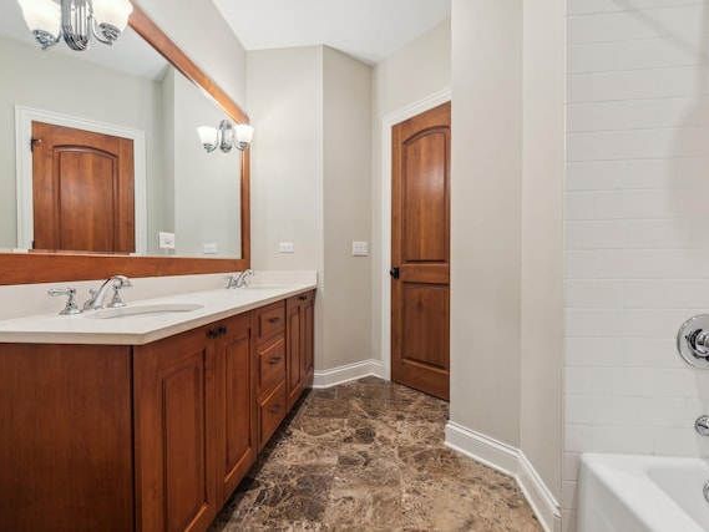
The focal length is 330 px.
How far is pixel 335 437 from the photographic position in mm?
1877

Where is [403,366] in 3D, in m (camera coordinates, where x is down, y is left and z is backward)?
(0.82, -0.40, -2.70)

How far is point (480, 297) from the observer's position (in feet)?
5.45

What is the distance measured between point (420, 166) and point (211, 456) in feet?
7.47

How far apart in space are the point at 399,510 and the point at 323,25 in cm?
301

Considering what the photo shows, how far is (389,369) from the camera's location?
280 cm

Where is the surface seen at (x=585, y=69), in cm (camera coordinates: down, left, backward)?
(-63, -74, -106)

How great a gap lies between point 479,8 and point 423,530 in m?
2.33

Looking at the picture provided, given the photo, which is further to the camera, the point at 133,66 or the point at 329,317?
the point at 329,317

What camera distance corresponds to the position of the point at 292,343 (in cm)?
211

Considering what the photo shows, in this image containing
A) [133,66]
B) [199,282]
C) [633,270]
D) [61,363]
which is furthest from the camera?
[199,282]

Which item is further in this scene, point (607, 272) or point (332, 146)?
point (332, 146)

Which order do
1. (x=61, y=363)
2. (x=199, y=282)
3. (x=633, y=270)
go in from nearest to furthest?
1. (x=61, y=363)
2. (x=633, y=270)
3. (x=199, y=282)

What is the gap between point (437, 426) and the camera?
2011 mm

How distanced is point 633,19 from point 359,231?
6.79 ft

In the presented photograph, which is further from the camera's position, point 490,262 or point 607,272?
point 490,262

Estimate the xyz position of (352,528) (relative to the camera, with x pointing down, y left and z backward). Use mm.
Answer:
(987, 9, -1241)

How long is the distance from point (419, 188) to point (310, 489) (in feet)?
6.82

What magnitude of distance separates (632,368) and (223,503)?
4.90 feet

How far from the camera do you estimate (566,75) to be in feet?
3.51

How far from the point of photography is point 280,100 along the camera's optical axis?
271 cm

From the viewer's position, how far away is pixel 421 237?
2.57 m

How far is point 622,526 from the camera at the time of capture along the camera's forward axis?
83 centimetres
